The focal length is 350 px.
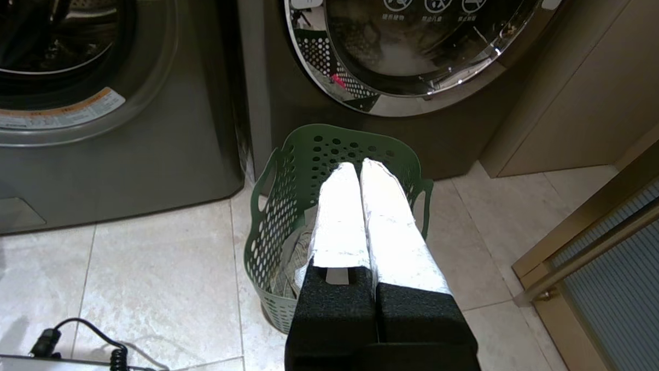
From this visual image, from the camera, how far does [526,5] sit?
27.51 inches

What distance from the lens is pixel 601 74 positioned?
2.821ft

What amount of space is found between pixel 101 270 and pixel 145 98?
440mm

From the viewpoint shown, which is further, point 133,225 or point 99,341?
point 133,225

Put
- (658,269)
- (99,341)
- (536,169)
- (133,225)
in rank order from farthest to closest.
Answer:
1. (536,169)
2. (133,225)
3. (99,341)
4. (658,269)

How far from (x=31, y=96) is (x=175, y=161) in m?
0.278

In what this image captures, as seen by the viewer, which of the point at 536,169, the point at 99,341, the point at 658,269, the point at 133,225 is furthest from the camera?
the point at 536,169

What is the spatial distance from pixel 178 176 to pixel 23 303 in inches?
16.78

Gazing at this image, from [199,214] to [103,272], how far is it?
257 millimetres

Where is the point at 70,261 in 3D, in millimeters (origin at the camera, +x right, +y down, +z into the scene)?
(-619, 183, 847)

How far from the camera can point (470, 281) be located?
0.925m

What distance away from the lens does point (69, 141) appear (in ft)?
2.297

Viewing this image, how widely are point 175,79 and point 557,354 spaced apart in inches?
40.68

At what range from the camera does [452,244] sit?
0.987 metres

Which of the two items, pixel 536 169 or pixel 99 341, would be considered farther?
pixel 536 169

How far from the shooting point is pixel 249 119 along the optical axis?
2.598 ft

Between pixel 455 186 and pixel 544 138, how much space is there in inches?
10.99

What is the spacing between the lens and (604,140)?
1.090 m

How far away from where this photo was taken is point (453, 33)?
710 mm

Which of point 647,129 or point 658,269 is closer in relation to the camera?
point 658,269

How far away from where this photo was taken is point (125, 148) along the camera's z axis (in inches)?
29.55

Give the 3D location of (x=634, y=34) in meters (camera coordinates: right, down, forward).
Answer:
(0.669, -0.331, 0.783)

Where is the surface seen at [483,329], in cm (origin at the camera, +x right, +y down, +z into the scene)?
(37.0, 34.5, 85.6)
